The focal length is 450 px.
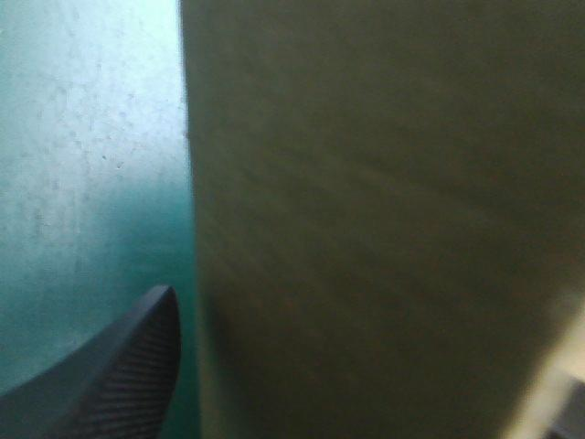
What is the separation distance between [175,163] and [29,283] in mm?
111

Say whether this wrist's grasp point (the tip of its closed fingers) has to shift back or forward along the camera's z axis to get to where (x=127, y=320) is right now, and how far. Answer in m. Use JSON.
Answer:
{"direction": "back", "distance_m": 0.024}

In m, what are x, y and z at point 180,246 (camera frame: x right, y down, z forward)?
(-0.072, 0.033, 0.301)

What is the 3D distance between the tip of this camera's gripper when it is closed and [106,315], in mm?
195

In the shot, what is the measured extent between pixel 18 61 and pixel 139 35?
0.249 ft

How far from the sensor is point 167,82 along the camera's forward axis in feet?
1.03

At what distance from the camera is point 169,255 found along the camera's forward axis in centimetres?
29.7

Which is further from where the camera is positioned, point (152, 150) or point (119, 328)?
point (152, 150)

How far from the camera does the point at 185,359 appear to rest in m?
0.29

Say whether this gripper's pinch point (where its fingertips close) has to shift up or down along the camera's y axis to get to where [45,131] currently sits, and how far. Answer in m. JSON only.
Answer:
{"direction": "up", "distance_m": 0.071}

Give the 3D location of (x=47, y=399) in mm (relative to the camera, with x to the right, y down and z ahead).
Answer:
(-36, 31, 69)

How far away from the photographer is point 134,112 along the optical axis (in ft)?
0.98

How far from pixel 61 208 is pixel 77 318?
65 mm

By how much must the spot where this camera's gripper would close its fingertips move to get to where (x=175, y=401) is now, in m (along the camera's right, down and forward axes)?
(-0.072, 0.096, 0.163)

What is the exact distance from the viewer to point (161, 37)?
316 mm

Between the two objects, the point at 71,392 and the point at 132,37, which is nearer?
the point at 71,392

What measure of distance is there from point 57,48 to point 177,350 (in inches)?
9.52

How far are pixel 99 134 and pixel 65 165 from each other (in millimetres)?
28

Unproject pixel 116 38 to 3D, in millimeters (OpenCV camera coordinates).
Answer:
(-114, -105, 302)

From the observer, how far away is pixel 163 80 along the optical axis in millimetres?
312

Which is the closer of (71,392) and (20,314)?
(71,392)

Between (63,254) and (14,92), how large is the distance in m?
0.10

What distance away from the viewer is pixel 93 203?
280 millimetres

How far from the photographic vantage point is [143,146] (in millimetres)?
300

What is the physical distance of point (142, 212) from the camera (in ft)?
0.96
